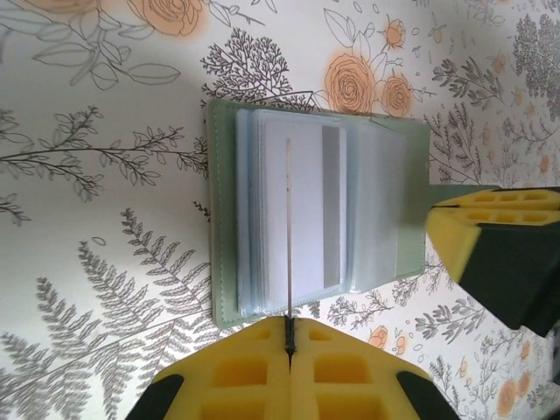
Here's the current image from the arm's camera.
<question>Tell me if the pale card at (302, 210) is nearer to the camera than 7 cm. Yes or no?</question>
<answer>No.</answer>
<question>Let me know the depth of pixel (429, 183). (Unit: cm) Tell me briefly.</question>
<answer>From the lens, pixel (429, 183) is about 24.1 cm away.</answer>
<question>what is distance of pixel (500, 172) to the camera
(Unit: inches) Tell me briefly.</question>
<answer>From the lens, pixel (500, 172) is about 12.1 in away.</answer>
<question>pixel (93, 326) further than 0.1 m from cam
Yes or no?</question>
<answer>Yes.</answer>
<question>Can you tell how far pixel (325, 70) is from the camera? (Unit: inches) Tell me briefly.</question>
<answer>Pixel (325, 70) lies at roughly 7.3 in from the camera.</answer>
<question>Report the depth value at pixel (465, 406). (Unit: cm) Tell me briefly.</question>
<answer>In this image, the depth of pixel (465, 406) is roughly 30.1 cm.</answer>
